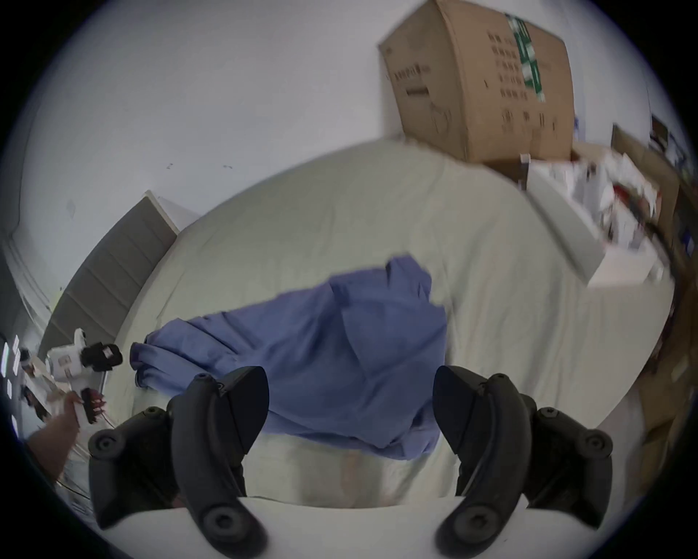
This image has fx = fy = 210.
[request] Now determine: pixel (205, 237) or pixel (429, 156), which is farther from the camera? Reply in plain English.
[reply] I think pixel (205, 237).
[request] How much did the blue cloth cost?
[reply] Can't tell from the photo.
[request] From the camera, how far is the crumpled blue shirt located at (321, 352)? Reply in plain English.
[reply] Somewhere near 0.214 m.
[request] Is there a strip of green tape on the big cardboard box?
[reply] Yes, a green strip runs down one side of the box.
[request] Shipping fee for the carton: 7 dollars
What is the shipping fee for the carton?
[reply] The shipping fee for the carton is 7 dollars.
[request] camera to pixel (336, 159) distance pls
Reply in plain English.
[reply] I'd estimate 0.778 m.
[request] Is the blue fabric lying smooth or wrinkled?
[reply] It is wrinkled, with loose folds across it.
[request] How far off is pixel (366, 249) from whoever took this picture? Reply in plain English.
[reply] Around 0.338 m.
